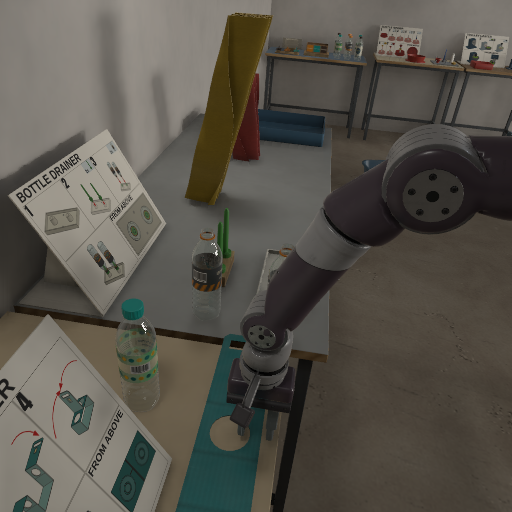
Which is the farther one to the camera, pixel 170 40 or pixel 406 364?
pixel 406 364

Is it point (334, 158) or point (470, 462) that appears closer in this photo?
point (470, 462)

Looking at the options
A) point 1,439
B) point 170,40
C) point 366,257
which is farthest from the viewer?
point 366,257

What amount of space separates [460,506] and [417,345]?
0.761 metres

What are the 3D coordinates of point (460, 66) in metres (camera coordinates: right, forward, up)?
(1.975, 4.275, 1.830)

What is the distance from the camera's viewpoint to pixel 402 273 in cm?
261.7

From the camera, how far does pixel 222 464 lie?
681 millimetres

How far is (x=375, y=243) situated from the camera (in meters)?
0.455

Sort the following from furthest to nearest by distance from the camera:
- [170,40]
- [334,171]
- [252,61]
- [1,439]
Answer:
1. [334,171]
2. [170,40]
3. [252,61]
4. [1,439]

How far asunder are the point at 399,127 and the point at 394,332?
3.525m

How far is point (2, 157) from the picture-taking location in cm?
87.2

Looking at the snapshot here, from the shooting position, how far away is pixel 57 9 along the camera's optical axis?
0.982m

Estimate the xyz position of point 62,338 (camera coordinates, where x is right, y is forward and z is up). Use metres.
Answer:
(-0.244, 0.559, -0.104)

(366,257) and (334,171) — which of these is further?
(334,171)

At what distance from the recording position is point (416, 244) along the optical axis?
2.920m

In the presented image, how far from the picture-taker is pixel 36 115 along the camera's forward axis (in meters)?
0.960

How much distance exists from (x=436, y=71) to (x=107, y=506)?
5146mm

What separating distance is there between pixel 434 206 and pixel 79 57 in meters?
1.021

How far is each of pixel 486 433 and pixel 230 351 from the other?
135.5cm

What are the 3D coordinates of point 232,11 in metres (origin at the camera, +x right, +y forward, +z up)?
(-0.147, 2.770, 1.530)

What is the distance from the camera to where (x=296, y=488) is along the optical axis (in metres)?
1.480

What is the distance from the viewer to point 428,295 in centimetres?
245.1

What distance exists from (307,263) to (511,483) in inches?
61.46
